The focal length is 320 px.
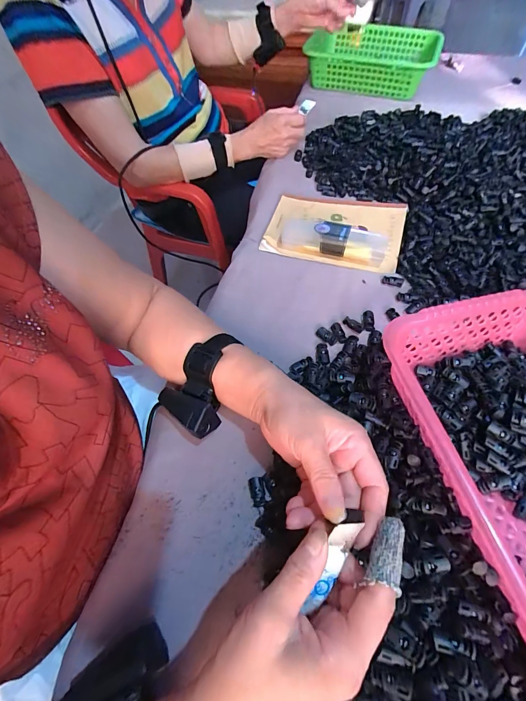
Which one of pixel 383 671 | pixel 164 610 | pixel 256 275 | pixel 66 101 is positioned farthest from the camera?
pixel 66 101

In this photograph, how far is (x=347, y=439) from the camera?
0.842 feet

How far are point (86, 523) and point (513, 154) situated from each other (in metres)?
0.873

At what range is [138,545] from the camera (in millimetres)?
301

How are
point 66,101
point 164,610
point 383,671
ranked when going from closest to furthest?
point 383,671 → point 164,610 → point 66,101

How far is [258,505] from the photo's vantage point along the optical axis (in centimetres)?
31.8

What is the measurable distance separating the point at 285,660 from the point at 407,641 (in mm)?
103

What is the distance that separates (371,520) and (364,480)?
0.095 ft

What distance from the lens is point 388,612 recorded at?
0.629ft

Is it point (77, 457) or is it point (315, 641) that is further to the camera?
point (77, 457)

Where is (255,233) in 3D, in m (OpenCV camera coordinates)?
(-0.013, -0.197, 0.544)

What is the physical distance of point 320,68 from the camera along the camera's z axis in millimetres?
794

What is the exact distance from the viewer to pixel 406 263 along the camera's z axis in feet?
1.568

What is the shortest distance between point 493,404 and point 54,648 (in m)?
0.486

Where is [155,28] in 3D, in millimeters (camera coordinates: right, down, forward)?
(-200, -597, 597)

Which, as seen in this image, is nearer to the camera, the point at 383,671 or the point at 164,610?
the point at 383,671

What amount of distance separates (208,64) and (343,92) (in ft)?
1.110

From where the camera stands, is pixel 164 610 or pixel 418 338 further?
pixel 418 338

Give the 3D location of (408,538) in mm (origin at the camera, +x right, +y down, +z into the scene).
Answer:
(120, 156, 267)

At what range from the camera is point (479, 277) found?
432 millimetres

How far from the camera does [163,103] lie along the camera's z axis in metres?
0.619

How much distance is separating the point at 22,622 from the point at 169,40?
874mm

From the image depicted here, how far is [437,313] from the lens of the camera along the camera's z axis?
1.073 feet
